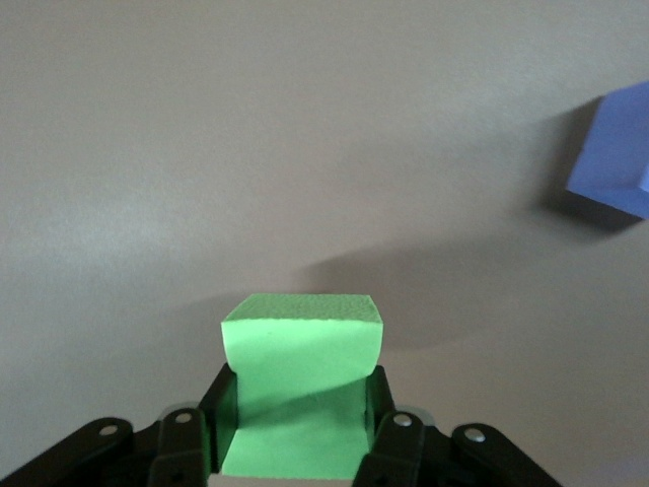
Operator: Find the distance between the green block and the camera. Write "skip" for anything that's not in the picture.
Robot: 14.1 centimetres
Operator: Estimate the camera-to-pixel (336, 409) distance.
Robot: 14.2 centimetres
